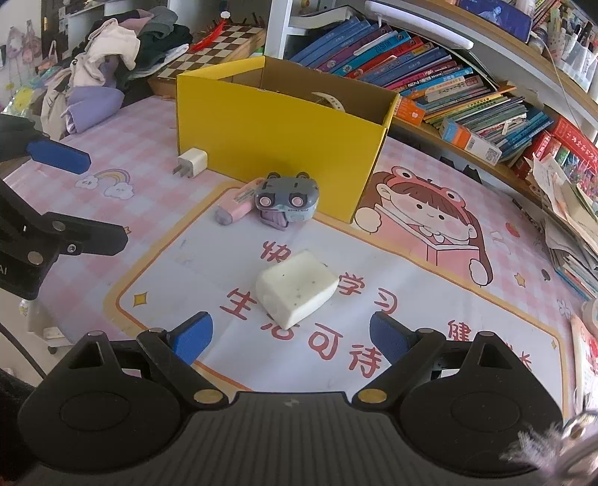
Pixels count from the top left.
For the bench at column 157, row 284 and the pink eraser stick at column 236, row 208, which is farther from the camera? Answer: The pink eraser stick
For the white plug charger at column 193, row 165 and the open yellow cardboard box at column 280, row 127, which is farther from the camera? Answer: The white plug charger
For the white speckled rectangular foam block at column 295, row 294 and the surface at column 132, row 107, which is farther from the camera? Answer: The surface at column 132, row 107
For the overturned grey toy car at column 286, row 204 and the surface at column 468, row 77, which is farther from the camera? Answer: The surface at column 468, row 77
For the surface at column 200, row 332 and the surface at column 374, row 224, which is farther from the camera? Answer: The surface at column 374, row 224
